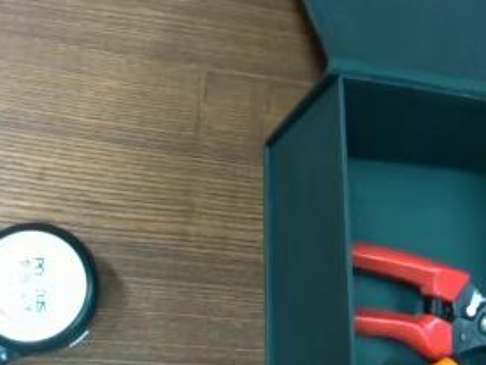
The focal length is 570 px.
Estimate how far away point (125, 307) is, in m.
0.27
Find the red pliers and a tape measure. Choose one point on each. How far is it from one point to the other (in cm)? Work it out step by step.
Red pliers: pixel (462, 323), depth ≈ 29.9 cm
Tape measure: pixel (21, 292), depth ≈ 22.7 cm
Difference in the image plane ≈ 20.9 cm
Depth difference = 29.9 - 22.7 = 7.2 cm
Distance = √(difference in the image plane² + depth difference²) = √(20.9² + 7.2²) = 22.1 cm
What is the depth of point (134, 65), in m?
0.30
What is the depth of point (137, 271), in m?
0.28
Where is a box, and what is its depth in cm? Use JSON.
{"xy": [478, 148], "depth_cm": 30.5}
